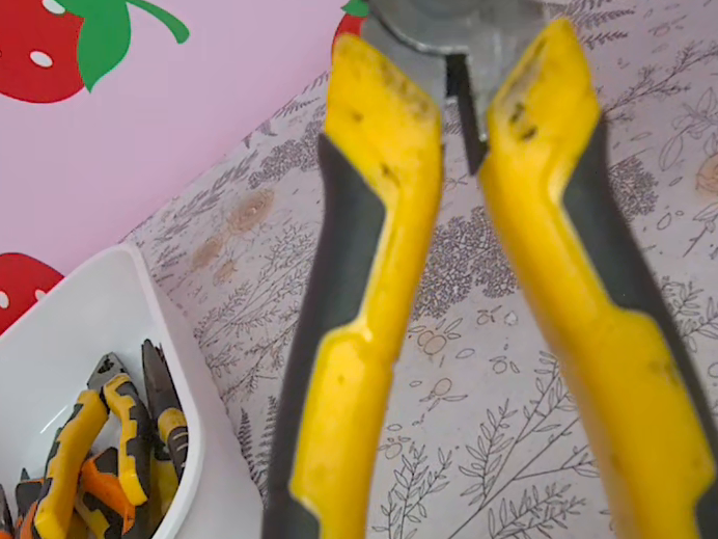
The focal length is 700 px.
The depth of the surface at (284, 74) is 0.584 metres.
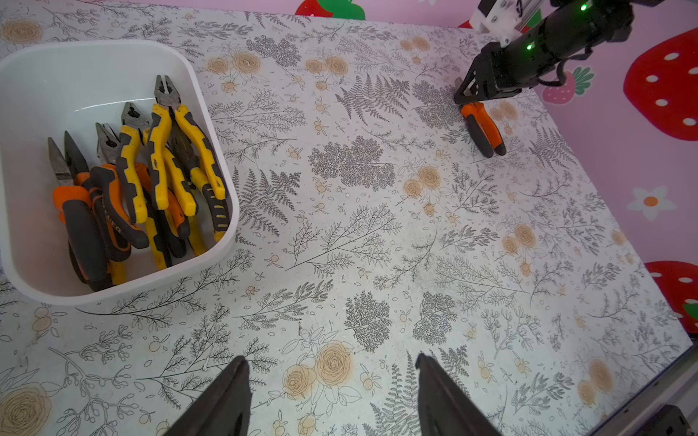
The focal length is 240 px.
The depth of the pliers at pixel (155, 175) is 0.220 metres.
